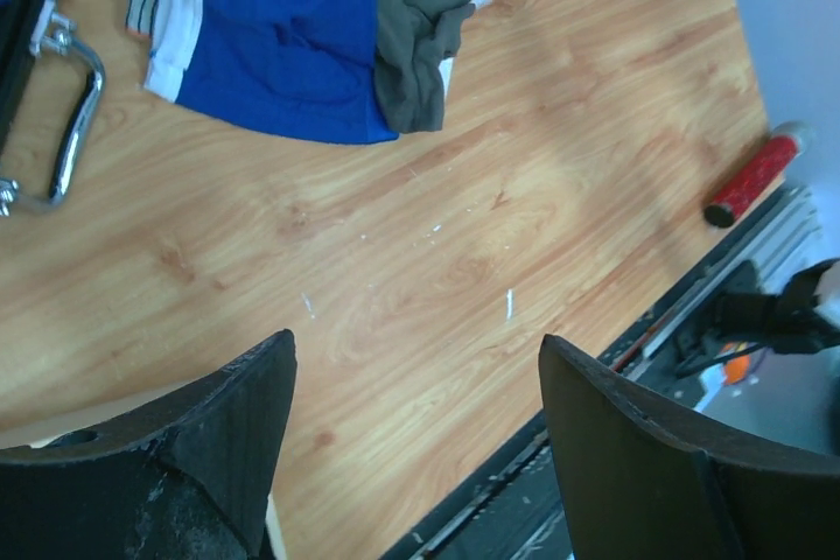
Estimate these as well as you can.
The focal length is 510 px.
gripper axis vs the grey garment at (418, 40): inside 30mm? Nope.
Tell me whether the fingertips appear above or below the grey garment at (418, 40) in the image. Below.
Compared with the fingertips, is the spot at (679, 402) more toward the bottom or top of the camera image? Bottom.
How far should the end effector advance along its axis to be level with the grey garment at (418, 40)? 297mm.
